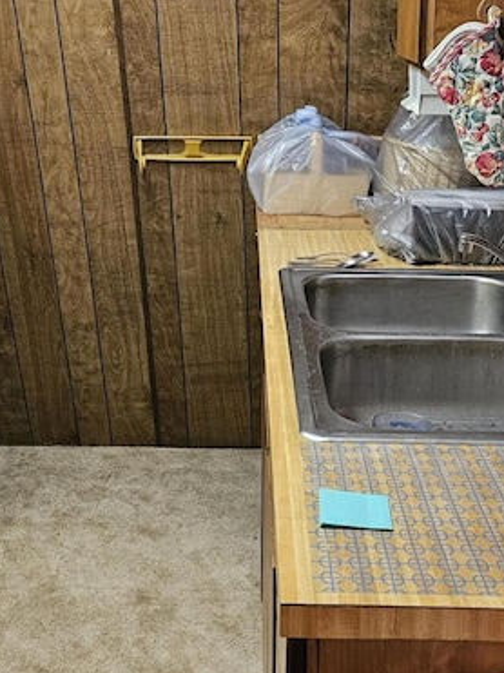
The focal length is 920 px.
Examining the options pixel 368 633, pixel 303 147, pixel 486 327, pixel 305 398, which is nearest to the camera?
pixel 368 633

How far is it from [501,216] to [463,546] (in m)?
1.12

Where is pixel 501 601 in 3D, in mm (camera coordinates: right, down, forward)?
(270, 281, 1075)

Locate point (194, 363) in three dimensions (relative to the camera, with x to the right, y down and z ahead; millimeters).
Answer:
(-194, 82, 3154)

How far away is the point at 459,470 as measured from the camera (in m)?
1.34

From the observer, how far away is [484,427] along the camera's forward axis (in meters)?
1.81

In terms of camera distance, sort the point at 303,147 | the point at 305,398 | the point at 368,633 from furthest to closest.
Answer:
the point at 303,147 → the point at 305,398 → the point at 368,633

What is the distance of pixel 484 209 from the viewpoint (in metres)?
2.11

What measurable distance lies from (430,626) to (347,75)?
197 cm

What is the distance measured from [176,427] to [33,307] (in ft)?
2.15

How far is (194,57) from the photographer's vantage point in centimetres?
267

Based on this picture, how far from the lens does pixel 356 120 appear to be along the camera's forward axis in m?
2.77

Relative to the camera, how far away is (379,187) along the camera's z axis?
2514 mm

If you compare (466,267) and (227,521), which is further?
(227,521)

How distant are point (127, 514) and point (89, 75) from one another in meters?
1.34

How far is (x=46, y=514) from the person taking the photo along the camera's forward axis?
2.92 metres

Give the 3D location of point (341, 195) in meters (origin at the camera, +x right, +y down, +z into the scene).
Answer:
(0.25, -0.39, 2.53)

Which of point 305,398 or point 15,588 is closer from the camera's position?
point 305,398

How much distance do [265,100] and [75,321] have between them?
97 centimetres

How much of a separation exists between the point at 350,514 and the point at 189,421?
6.81ft

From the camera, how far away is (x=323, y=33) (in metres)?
2.63

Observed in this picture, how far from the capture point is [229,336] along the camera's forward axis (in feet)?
10.2
